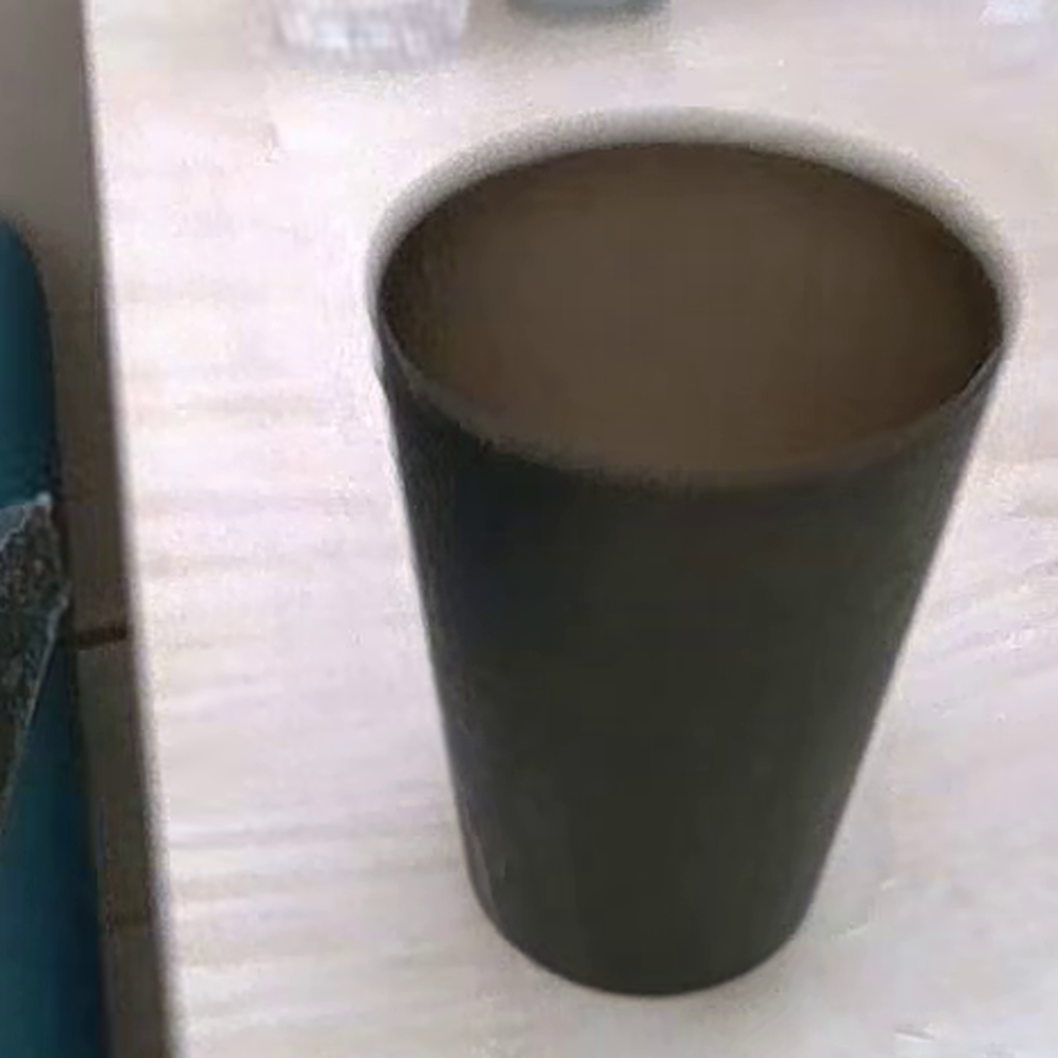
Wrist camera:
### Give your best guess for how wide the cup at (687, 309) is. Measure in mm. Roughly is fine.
roughly 66 millimeters

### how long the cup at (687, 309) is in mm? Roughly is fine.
That's around 120 millimeters.

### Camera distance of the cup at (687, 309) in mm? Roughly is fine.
The cup at (687, 309) sits about 213 millimeters away.

